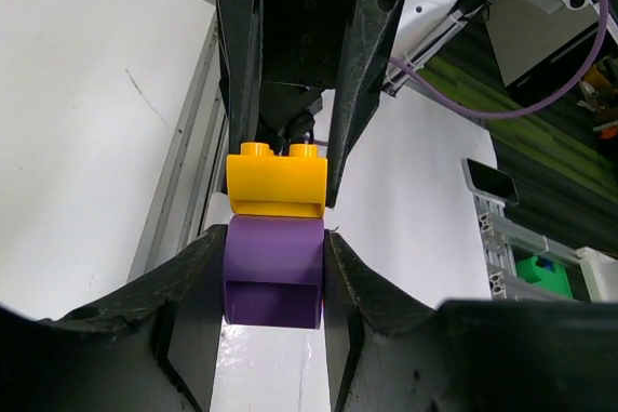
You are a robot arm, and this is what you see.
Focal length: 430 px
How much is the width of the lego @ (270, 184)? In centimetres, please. My estimate is 2.0 cm.
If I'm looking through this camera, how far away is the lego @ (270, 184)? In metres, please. 0.135 m, roughly.
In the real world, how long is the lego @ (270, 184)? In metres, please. I make the lego @ (270, 184) about 0.032 m.
